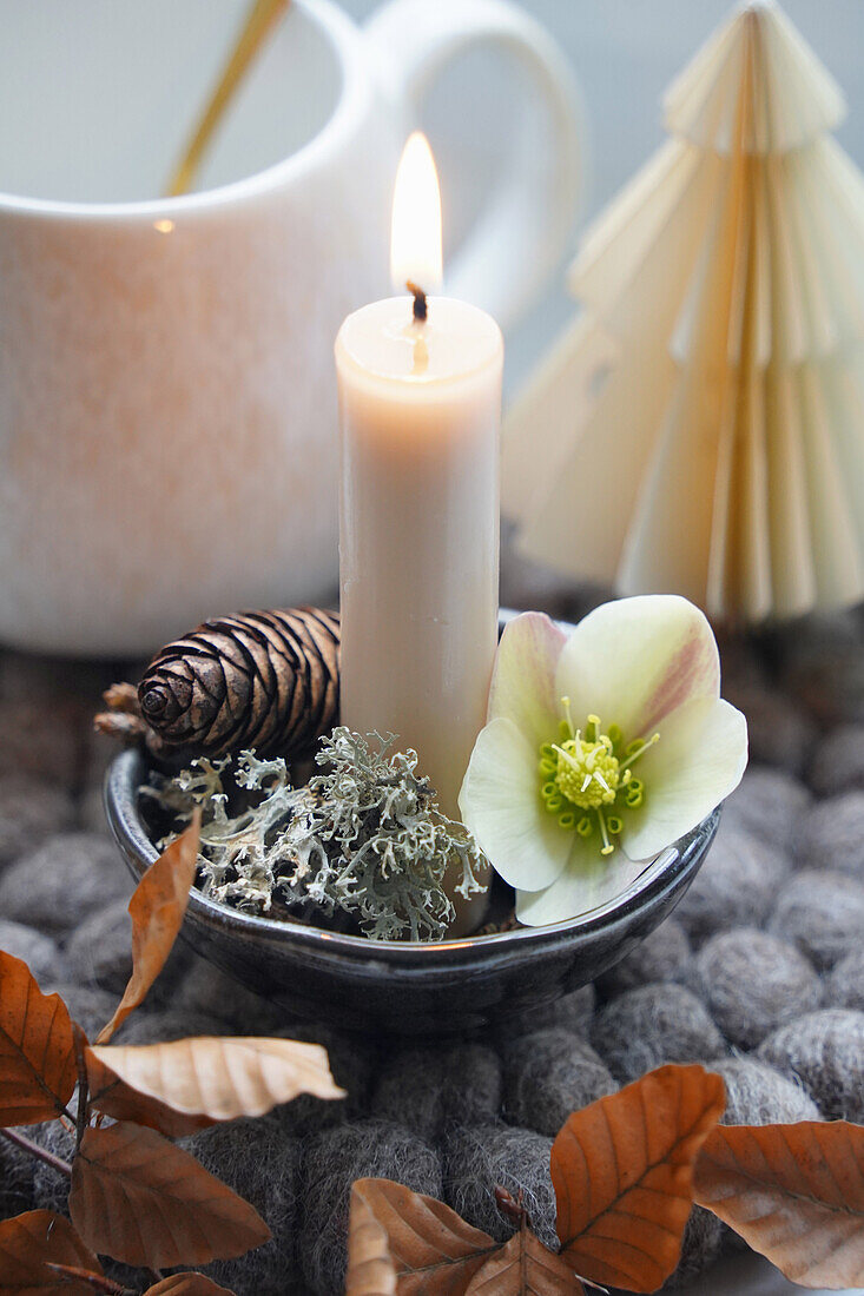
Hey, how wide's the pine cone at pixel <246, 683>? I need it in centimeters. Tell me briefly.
About 1.9 centimeters across.
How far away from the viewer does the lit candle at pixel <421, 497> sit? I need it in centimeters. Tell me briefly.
Depth: 26.3 centimeters.
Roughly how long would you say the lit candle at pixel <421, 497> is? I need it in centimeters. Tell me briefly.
Around 10.0 centimeters long.
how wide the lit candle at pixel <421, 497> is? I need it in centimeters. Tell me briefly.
1.9 centimeters, roughly.
